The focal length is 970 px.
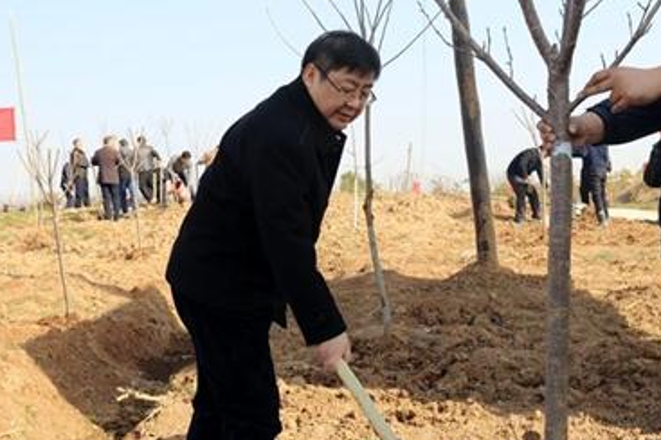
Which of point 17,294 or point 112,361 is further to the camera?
point 17,294

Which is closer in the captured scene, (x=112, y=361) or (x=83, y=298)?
(x=112, y=361)

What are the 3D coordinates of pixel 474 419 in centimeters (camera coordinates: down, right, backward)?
(106, 76, -510)

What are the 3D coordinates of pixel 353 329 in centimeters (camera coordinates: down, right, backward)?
(86, 18, -764)

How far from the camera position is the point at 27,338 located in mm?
8105

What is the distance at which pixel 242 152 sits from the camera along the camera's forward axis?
3.10 meters

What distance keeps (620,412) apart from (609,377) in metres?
0.68

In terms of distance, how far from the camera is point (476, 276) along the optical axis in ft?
29.7

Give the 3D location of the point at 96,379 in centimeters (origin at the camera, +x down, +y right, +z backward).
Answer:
(125, -183, -775)

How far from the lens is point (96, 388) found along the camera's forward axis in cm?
759

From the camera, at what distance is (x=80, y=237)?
52.8ft

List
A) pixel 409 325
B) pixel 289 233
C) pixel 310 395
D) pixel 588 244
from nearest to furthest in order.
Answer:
1. pixel 289 233
2. pixel 310 395
3. pixel 409 325
4. pixel 588 244

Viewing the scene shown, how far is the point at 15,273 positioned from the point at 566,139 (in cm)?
1139

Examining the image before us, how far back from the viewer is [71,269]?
12384 mm

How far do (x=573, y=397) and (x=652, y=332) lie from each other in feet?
6.18

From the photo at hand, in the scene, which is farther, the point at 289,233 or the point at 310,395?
the point at 310,395

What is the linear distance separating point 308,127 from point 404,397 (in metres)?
2.92

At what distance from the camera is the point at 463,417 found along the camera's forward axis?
202 inches

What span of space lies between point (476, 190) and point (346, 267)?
10.6ft

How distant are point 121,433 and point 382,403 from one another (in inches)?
79.6

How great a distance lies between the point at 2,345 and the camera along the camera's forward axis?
775cm

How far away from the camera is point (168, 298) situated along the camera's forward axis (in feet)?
35.7

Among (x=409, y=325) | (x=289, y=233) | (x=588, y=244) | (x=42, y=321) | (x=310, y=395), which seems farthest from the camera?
(x=588, y=244)
